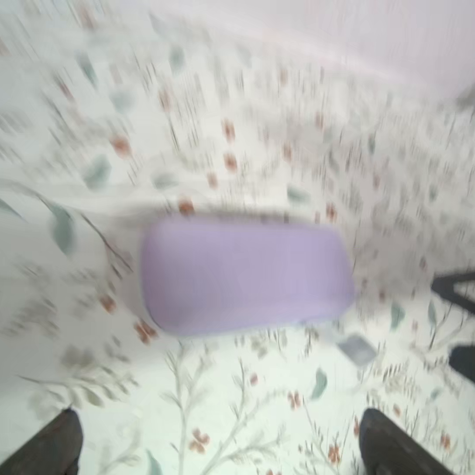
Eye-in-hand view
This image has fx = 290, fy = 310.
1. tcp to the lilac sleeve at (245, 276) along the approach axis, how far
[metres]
0.110 m
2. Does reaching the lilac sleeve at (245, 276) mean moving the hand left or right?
right
